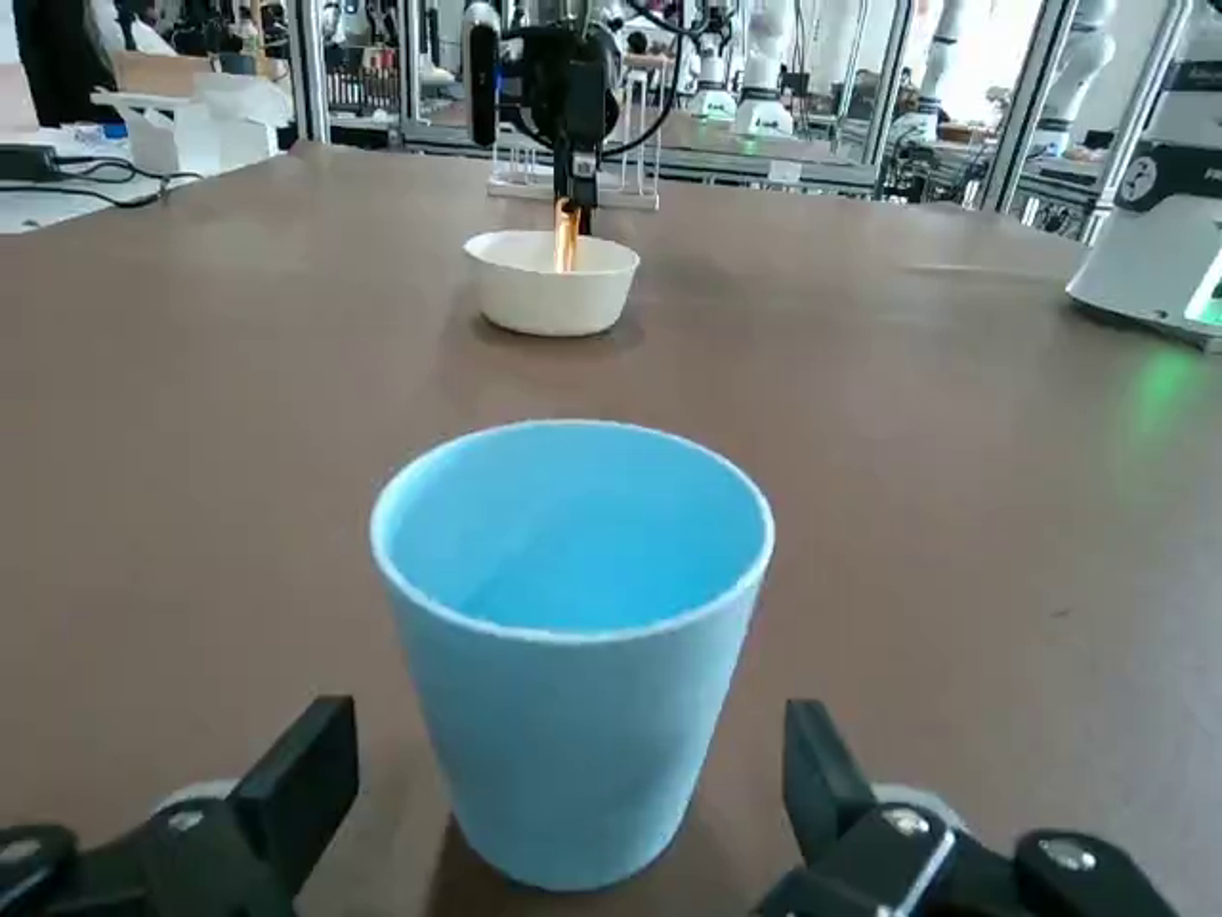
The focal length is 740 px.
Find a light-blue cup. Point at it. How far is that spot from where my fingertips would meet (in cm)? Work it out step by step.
Where the fingertips would meet: pixel (575, 709), depth ≈ 15.6 cm
Light-blue cup: pixel (575, 564), depth ≈ 18.0 cm
Ahead = object depth − fingertip depth = 18.0 − 15.6 = 2.4 cm
Right of the fingertips ≈ -0.1 cm
Down from the fingertips ≈ -2.7 cm
Distance = √(ahead² + right² + down²) = √(2.4² + (-0.1)² + (-2.7)²) = 3.6 cm
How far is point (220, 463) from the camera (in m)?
0.31
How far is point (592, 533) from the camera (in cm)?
17.8
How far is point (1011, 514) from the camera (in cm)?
33.3
